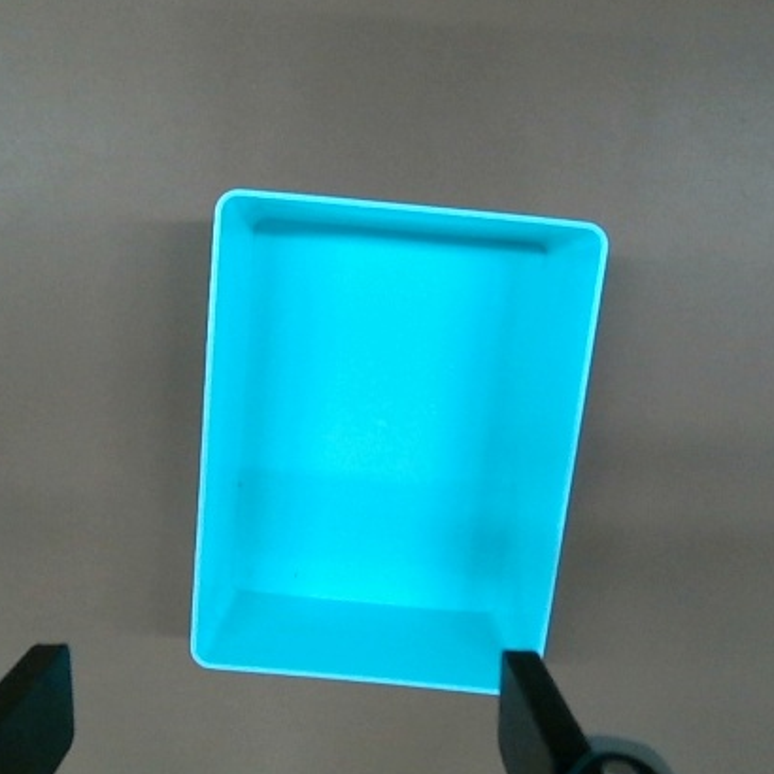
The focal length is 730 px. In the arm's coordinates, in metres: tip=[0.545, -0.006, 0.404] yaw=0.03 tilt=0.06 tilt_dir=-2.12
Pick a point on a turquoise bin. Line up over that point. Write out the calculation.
Turquoise bin: pixel (401, 348)
Going straight down, the gripper lands at: (337, 392)
Error right in the picture ~ 0.049 m
Error up in the picture ~ 0.034 m
Picture right, in the arm's axes = (cos(yaw), sin(yaw)) = (cos(0.03), sin(0.03)) = (1.000, 0.030)
Picture up, in the arm's axes = (-sin(yaw), cos(yaw)) = (-0.030, 1.000)
Move = error right * picture right + error up * picture up = 0.049 * (1.000, 0.030) + 0.034 * (-0.030, 1.000) = (0.048, 0.035) m
Target = tip + move = (0.545, -0.006) + (0.048, 0.035) = (0.593, 0.029) m
Length of the move = sqrt(0.048**2 + 0.035**2) = 0.059 m
Already lined up (within 0.02 m)? 0.059 >= 0.02, so no
